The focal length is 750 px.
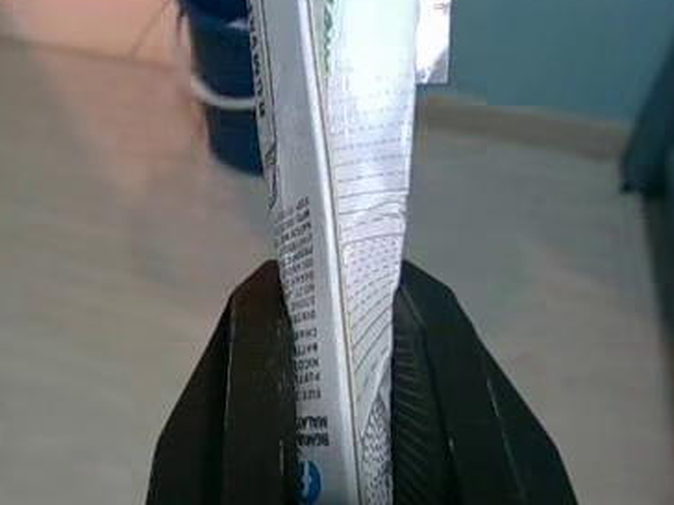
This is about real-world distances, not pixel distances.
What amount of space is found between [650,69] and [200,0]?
0.641 meters

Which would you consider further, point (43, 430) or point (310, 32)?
point (43, 430)

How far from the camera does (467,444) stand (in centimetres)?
7.0

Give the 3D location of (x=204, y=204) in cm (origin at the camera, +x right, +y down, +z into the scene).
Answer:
(-18.9, -7.0, 106.3)

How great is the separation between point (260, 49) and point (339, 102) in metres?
0.013

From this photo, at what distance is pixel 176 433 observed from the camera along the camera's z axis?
70 mm

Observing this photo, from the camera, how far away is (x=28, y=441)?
830mm

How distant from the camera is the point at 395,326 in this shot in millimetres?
83

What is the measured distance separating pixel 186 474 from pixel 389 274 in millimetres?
30

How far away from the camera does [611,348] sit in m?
0.956

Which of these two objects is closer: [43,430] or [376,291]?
[376,291]

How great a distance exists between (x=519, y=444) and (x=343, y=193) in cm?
2.9

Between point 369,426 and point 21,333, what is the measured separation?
90.8cm

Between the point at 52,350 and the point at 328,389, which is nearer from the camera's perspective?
the point at 328,389

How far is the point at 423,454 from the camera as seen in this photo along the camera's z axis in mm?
73

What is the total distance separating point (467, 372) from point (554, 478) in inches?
0.46

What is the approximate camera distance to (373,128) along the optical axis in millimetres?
84

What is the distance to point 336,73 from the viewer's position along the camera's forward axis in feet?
0.274

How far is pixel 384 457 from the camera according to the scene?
0.259 ft

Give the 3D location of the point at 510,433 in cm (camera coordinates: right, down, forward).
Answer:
(1.5, 1.6, 7.2)

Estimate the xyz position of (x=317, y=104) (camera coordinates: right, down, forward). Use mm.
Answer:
(-2, -16, 81)
